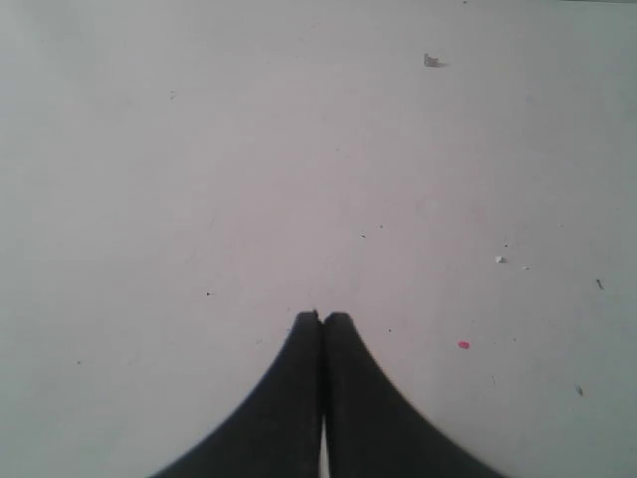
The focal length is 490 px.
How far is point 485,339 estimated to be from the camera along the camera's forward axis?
0.870 ft

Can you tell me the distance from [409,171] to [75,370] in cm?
25.7

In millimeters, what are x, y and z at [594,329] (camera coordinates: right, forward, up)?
(151, 269, -61)

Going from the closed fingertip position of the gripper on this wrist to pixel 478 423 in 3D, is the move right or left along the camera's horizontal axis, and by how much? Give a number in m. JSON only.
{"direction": "right", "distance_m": 0.074}

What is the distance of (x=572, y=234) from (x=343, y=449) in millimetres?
304

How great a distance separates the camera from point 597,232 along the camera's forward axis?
32.3cm

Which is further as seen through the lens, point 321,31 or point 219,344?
point 321,31

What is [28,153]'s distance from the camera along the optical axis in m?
0.410

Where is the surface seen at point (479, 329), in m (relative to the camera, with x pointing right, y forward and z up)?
(0.089, 0.270, -0.061)

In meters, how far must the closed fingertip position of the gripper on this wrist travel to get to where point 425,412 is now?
0.142

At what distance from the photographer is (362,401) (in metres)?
0.078

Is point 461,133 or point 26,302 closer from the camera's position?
point 26,302

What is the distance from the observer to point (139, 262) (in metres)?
0.315

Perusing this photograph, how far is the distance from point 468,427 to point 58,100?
0.458m

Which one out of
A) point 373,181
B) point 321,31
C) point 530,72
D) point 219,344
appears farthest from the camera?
point 321,31

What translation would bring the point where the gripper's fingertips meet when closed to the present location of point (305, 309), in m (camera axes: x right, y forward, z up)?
(-0.008, 0.163, -0.021)

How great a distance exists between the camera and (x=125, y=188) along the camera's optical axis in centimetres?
37.3

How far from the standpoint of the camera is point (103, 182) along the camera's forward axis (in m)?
0.379

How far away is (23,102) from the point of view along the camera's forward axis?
47.8cm

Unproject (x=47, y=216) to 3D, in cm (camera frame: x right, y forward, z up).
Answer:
(-19.1, 35.0, 0.0)

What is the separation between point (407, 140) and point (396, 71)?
0.418 ft

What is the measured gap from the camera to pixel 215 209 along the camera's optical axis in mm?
350

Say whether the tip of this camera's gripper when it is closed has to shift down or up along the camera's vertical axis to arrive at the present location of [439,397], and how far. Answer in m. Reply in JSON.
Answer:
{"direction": "down", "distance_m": 0.057}

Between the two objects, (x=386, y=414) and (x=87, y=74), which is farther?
(x=87, y=74)

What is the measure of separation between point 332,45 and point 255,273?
0.344m

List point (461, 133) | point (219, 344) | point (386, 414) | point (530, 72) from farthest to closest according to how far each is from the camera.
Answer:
point (530, 72), point (461, 133), point (219, 344), point (386, 414)

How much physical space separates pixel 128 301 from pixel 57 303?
0.042 meters
